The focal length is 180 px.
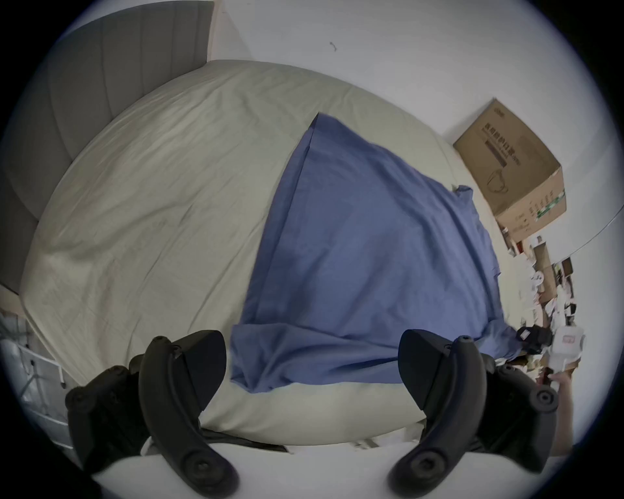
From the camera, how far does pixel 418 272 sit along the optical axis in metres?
0.251

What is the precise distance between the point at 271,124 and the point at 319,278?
29.2 cm

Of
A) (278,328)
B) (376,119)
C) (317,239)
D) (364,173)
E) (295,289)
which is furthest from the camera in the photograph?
(376,119)

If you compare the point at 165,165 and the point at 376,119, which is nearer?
the point at 165,165

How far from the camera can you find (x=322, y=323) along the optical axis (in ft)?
0.584

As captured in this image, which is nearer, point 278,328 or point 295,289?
point 278,328

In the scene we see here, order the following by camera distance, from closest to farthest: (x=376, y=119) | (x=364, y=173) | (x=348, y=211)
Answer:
1. (x=348, y=211)
2. (x=364, y=173)
3. (x=376, y=119)

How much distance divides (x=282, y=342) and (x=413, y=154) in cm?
55.4

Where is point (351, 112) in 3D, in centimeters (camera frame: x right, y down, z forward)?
(11.3, -39.3, 42.6)

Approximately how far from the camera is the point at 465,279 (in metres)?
0.289

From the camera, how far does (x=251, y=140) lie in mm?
253

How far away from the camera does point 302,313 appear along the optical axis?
175 mm

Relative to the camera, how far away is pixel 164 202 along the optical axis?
17.3cm

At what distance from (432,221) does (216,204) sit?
0.361 meters

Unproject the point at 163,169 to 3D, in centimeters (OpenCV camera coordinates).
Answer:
(-20.9, -11.4, 18.7)

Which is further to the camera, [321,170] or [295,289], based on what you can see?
[321,170]

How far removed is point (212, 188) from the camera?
200 millimetres

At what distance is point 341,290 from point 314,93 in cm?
57.2

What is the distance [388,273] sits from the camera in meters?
0.230

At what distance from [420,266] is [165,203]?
14.46 inches

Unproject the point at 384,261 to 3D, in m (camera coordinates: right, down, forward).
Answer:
(0.097, 0.015, 0.236)

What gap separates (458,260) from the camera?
30.2 centimetres

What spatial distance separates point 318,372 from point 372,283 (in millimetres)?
121
